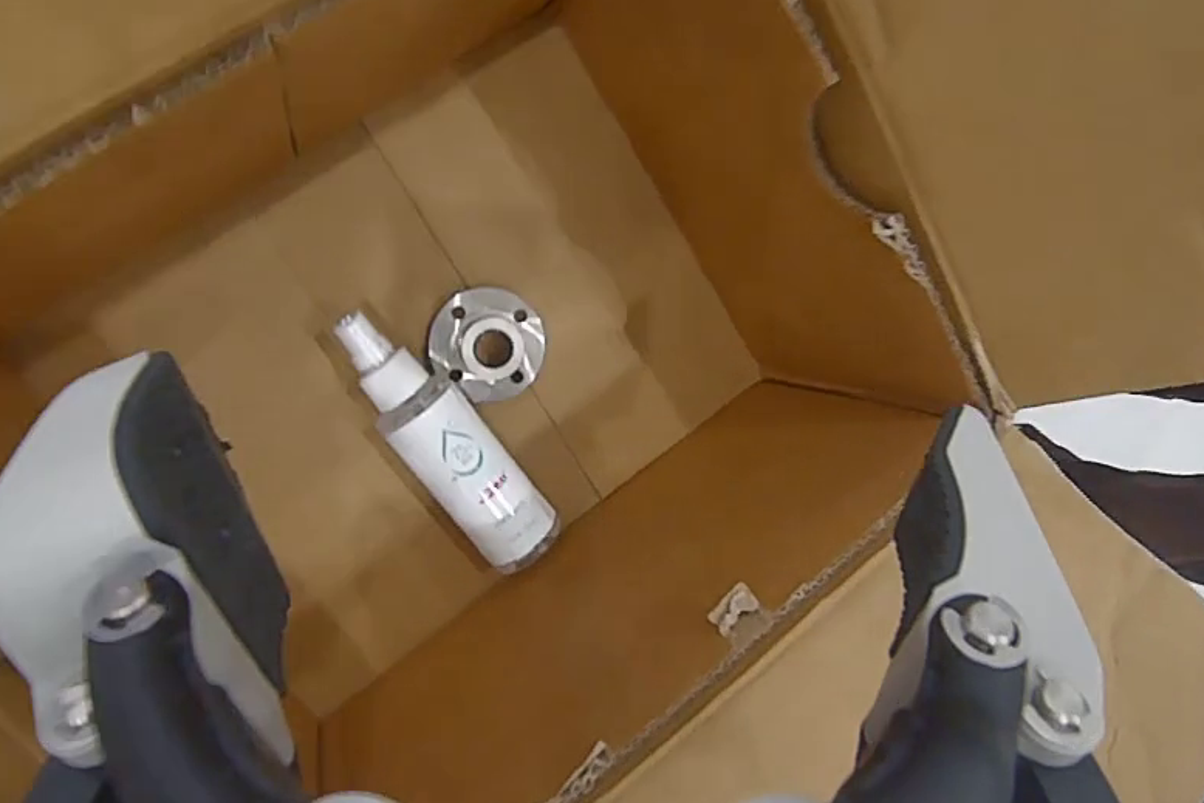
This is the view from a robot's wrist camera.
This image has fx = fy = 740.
Can you tell me if the small spray bottle is narrow enough for a gripper that opens to 20 millimeters? no
In the camera's frame, what displacement brings the small spray bottle seen at (426, 423) to where the round metal flange seen at (488, 338) is? Give left/right, up/down and forward/back. right by 23 millimeters, up by 39 millimeters and forward by 32 millimeters
